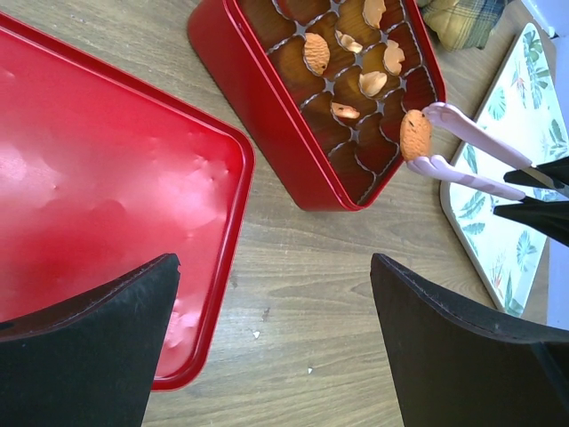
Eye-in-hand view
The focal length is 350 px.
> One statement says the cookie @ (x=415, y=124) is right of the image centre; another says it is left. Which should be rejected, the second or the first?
The second
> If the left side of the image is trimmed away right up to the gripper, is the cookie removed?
No
